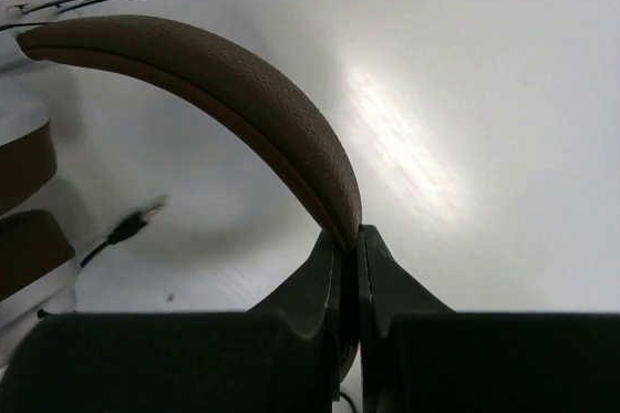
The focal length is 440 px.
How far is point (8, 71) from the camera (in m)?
0.124
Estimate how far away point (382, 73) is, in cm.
21.8
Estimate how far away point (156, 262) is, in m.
0.231
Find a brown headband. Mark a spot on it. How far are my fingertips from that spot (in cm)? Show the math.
Where the fingertips would meet: pixel (349, 230), depth ~ 14.9 cm
Brown headband: pixel (184, 59), depth ~ 10.7 cm
Forward = object depth - fingertip depth = 10.7 - 14.9 = -4.2 cm
Right of the fingertips ~ -4.0 cm
Down from the fingertips ~ -4.8 cm
Distance = sqrt(forward**2 + right**2 + down**2) = sqrt((-4.2)**2 + (-4.0)**2 + (-4.8)**2) = 7.5 cm
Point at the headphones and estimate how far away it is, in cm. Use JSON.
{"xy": [220, 78], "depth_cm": 10.8}
